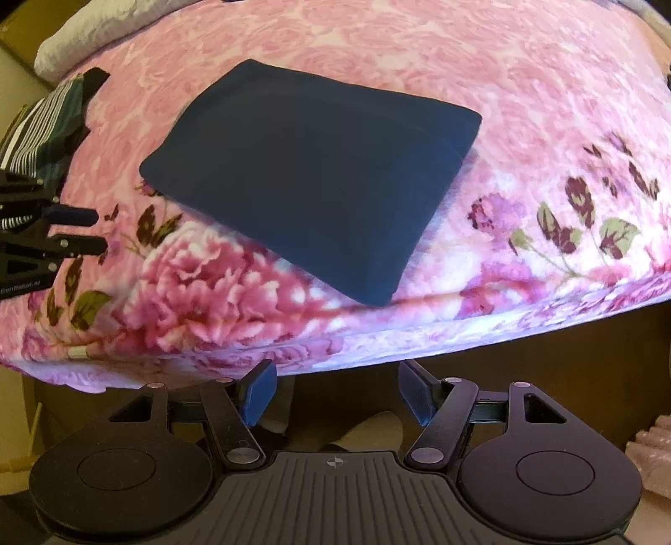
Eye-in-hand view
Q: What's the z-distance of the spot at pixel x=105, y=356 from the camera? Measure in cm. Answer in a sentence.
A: The spot at pixel x=105, y=356 has a depth from the camera of 31.6 cm.
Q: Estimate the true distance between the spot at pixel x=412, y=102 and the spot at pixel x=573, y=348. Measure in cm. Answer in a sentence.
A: The actual distance between the spot at pixel x=412, y=102 and the spot at pixel x=573, y=348 is close to 96.0 cm.
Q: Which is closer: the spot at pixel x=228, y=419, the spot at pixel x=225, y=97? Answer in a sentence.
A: From the camera's viewpoint, the closer of the spot at pixel x=228, y=419 and the spot at pixel x=225, y=97 is the spot at pixel x=228, y=419.
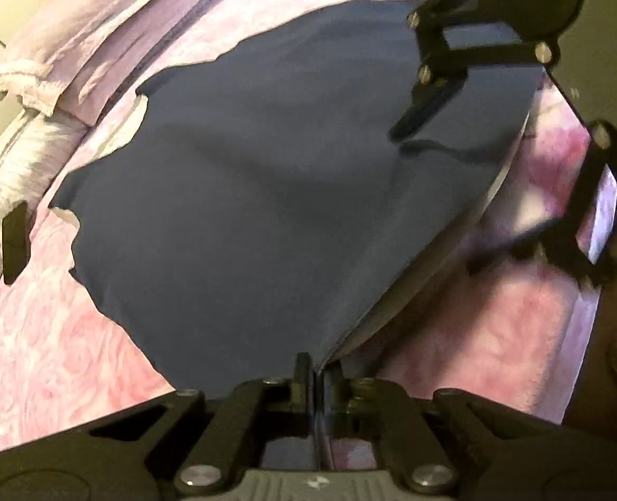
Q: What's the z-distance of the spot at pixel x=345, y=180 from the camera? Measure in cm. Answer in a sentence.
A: The spot at pixel x=345, y=180 has a depth from the camera of 28.8 cm.
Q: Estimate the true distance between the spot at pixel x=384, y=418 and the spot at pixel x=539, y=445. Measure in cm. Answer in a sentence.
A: The actual distance between the spot at pixel x=384, y=418 and the spot at pixel x=539, y=445 is close to 3.5 cm.
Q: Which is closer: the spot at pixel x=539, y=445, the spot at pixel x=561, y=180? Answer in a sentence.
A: From the camera's viewpoint, the closer of the spot at pixel x=539, y=445 and the spot at pixel x=561, y=180 is the spot at pixel x=539, y=445.
